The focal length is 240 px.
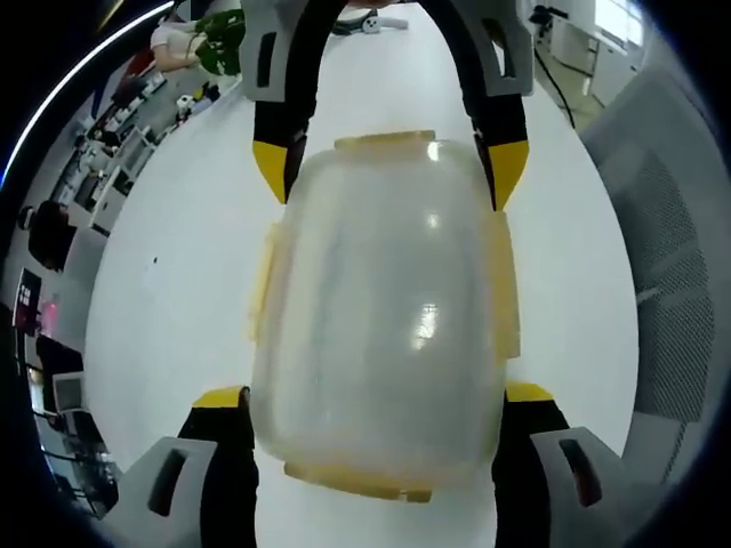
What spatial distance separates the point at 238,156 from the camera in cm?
29.0

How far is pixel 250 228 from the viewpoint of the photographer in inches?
8.86

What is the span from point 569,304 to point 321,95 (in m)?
0.418

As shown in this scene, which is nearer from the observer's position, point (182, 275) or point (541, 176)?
point (541, 176)

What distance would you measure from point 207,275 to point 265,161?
0.178 metres

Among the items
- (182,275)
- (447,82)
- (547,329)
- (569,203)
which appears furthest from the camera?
(447,82)

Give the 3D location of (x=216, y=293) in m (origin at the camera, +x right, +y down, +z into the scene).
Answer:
(-0.156, 0.019, 0.208)

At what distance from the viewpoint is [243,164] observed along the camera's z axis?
27.6cm

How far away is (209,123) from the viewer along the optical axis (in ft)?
1.362

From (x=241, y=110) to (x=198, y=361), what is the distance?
493 mm

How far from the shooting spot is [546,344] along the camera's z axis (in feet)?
0.430

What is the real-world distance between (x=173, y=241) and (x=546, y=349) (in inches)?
17.57

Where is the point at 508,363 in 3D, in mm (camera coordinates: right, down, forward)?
(91, 59, 134)

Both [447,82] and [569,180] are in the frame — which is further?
[447,82]

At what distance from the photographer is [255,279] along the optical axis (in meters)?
0.201

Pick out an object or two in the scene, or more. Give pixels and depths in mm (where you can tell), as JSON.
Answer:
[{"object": "yellow latches", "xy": [498, 280]}, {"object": "clear plastic food container", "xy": [383, 308]}, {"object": "white table", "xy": [171, 263], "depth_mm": 250}]

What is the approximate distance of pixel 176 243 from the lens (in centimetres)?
26.1

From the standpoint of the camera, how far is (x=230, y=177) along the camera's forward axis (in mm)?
275
